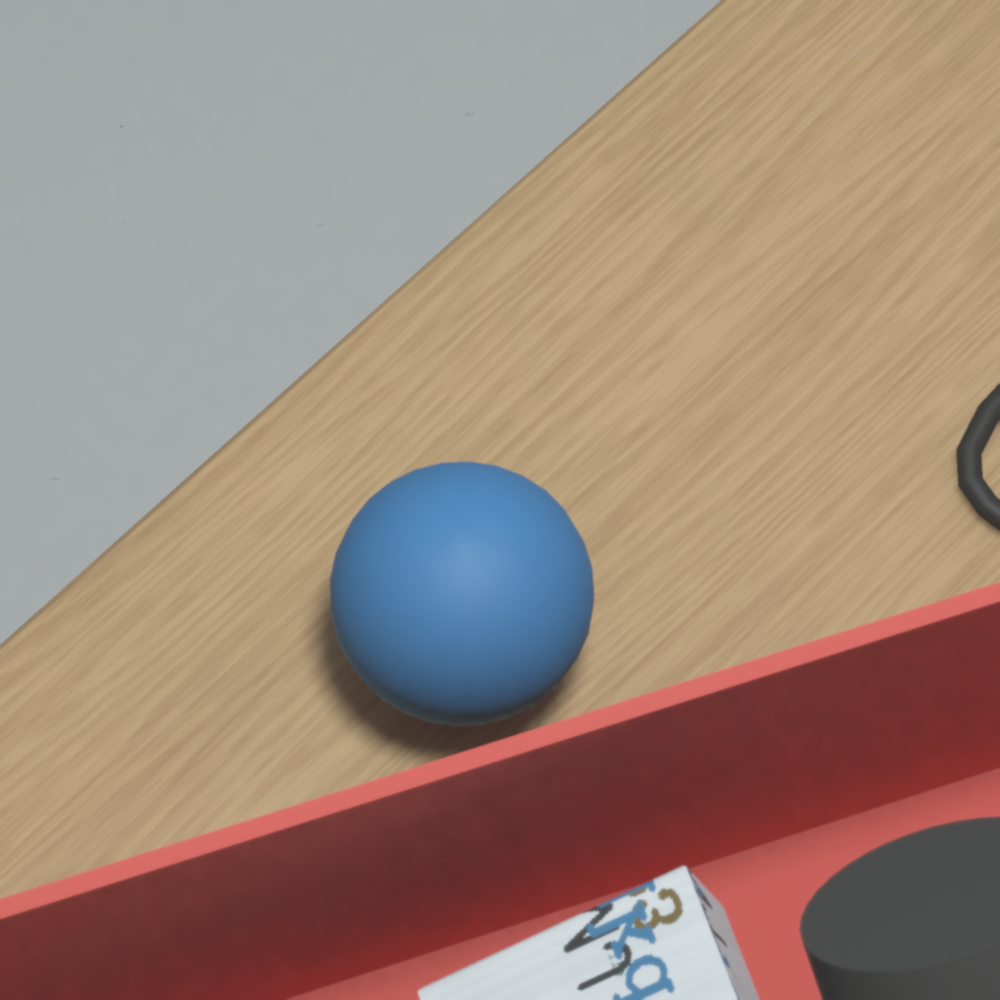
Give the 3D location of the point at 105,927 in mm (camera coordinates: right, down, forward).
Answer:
(-89, 96, 860)

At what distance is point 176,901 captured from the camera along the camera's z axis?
0.861 metres

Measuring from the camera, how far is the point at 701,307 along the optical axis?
3.397 feet

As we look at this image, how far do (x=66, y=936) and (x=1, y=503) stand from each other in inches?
38.95

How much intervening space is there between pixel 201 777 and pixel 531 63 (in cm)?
101.0

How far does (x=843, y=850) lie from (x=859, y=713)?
0.241 feet

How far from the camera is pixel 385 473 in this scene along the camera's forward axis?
3.325 feet

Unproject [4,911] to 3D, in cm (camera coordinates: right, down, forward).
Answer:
(-10.8, 9.0, 83.4)

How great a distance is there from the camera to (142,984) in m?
0.902

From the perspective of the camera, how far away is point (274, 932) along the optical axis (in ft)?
2.957

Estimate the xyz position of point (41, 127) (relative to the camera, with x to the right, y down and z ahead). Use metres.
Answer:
(-0.231, -0.187, 1.921)

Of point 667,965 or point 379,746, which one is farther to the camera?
point 379,746

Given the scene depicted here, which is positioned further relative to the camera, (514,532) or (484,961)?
(514,532)

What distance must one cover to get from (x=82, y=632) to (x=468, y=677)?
0.117 m

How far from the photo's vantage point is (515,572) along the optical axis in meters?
0.932

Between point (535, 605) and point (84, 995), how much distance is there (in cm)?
14.5

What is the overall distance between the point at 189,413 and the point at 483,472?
916mm

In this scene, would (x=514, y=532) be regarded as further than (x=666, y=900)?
Yes

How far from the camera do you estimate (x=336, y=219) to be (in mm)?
1899

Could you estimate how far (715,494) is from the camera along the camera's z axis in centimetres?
101.1

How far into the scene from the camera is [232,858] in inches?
33.41
